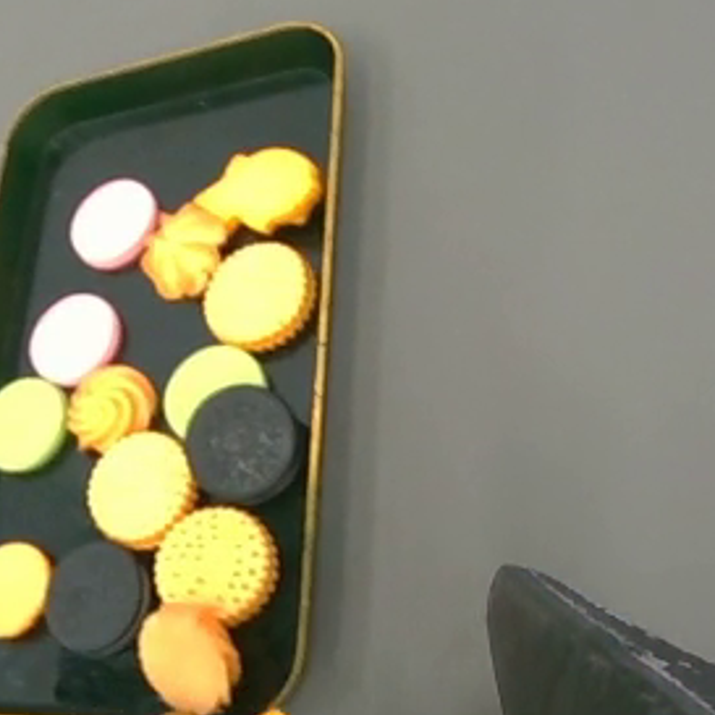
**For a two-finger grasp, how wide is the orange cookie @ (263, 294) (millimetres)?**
48

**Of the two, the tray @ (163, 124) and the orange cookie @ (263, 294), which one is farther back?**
tray

